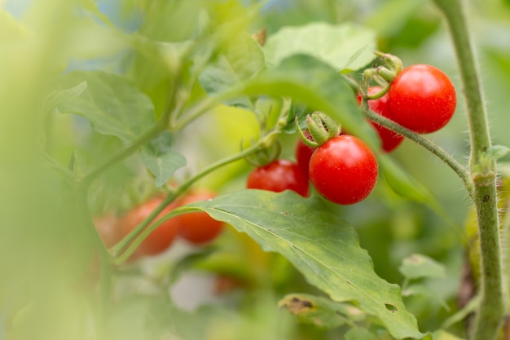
[request] How far is the tomato cluster at pixel (350, 152) from where the picture was taken?
[reply] 0.348 m
[request] How far is the green leaf at pixel (314, 92) from where the picture was taken?
[reply] 0.275 m
[request] How far is the tomato stem at pixel (424, 144) from where the picture was taken?
[reply] 0.343 m
[request] How far is point (272, 175) from where the picture was taken?
[reply] 0.390 m
[request] How far is the ripe tomato at pixel (422, 99) from where the picture was taken?
[reply] 0.347 m
